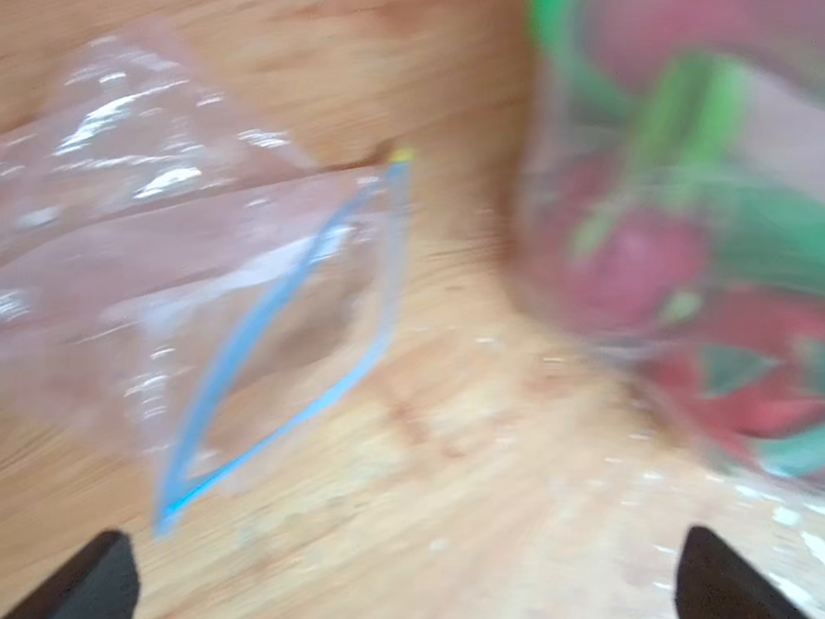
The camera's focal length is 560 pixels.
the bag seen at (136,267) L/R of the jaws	left
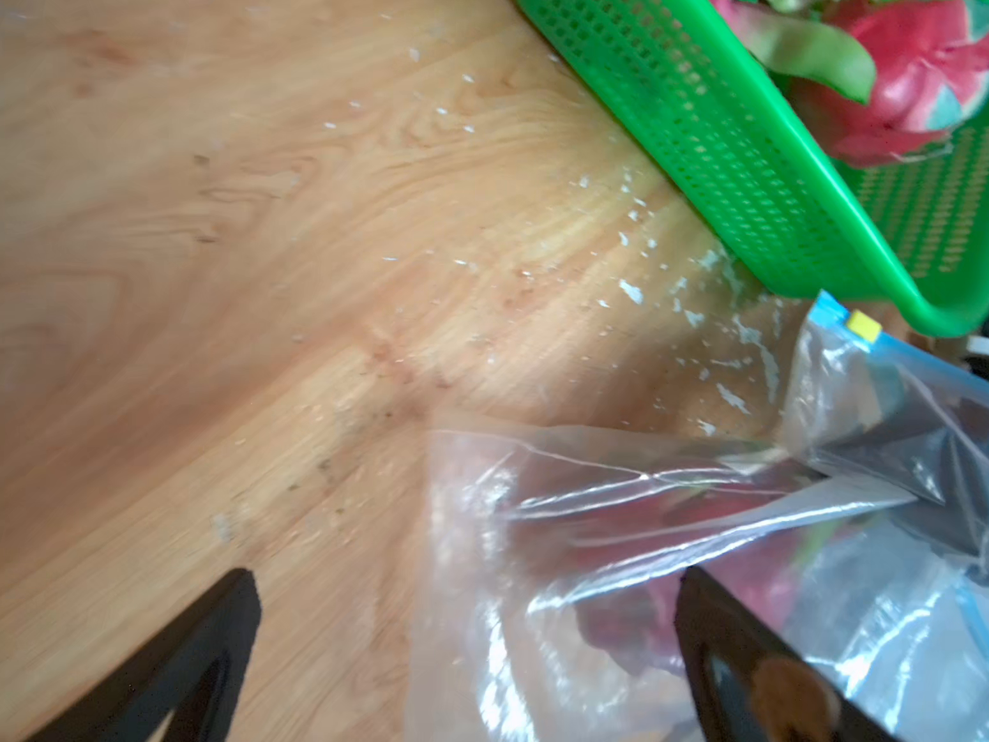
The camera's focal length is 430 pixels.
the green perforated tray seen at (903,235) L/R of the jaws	right
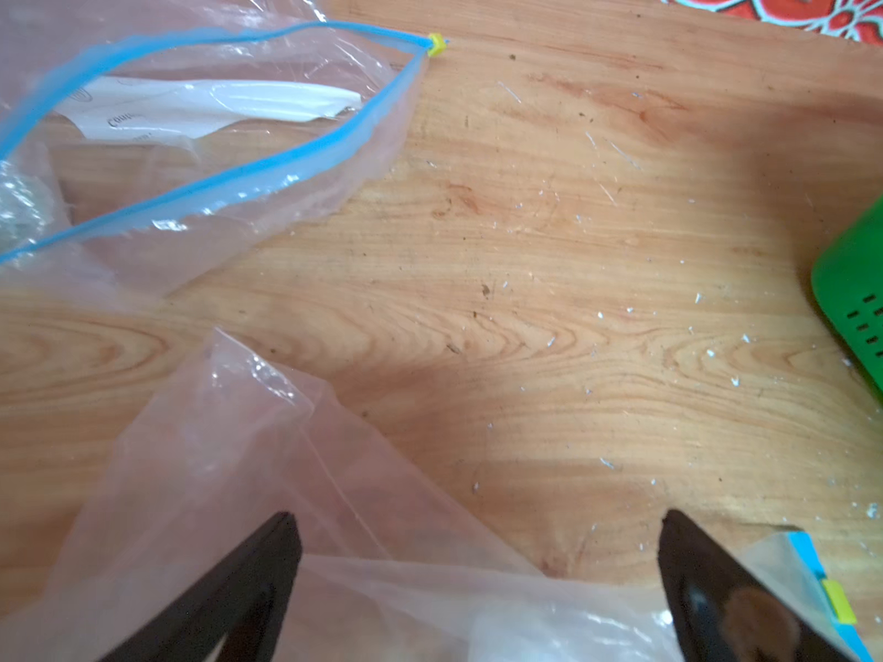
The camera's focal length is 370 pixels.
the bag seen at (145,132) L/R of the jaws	left
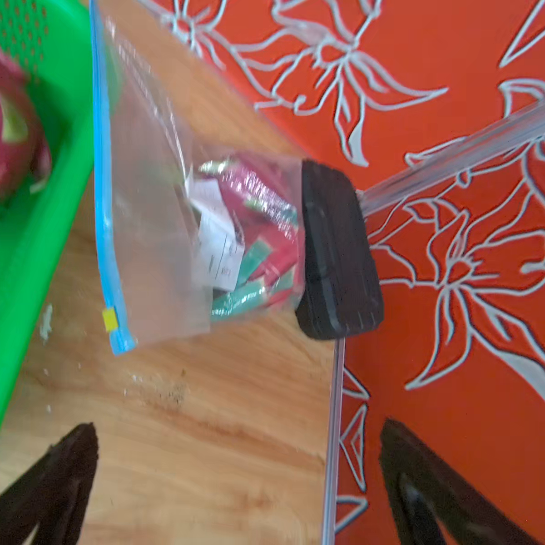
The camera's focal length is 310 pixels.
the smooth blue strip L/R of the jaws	left
